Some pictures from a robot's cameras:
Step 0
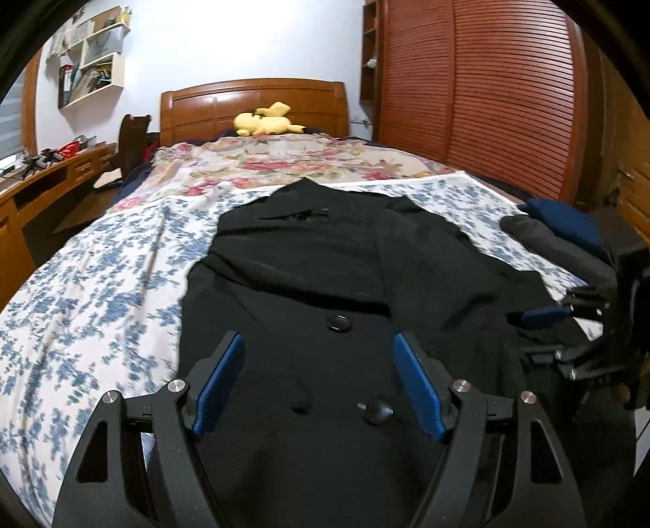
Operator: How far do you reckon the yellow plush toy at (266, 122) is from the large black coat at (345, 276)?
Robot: 1.471 meters.
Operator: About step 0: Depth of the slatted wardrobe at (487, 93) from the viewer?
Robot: 0.650 meters.
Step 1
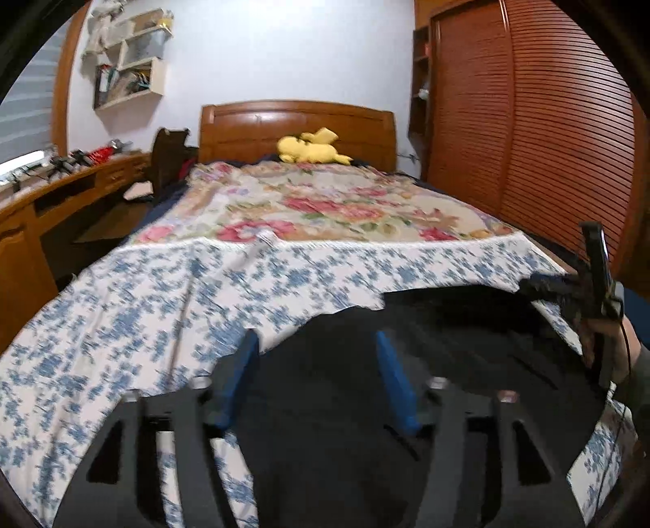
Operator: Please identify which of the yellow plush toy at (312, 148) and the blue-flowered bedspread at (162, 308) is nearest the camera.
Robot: The blue-flowered bedspread.
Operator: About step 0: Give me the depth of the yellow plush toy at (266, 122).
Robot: 1.339 meters.
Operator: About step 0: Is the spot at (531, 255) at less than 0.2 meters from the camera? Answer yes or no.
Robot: No.
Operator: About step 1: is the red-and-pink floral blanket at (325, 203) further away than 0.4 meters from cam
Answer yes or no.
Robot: Yes.
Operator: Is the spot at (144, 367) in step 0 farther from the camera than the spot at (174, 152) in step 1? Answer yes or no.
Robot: No.
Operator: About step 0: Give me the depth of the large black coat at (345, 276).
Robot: 0.292 meters.
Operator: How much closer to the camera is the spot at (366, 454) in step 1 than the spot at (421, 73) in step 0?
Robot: 0.760 meters.
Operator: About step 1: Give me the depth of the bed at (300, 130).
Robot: 1.446 meters.
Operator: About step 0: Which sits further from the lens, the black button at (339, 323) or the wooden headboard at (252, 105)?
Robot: The wooden headboard.
